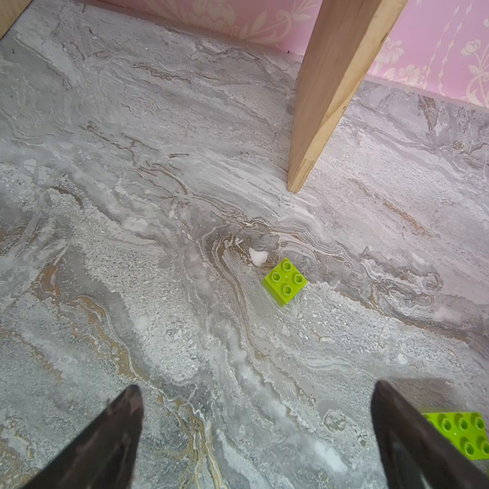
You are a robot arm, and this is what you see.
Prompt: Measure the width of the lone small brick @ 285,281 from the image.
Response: 4 cm

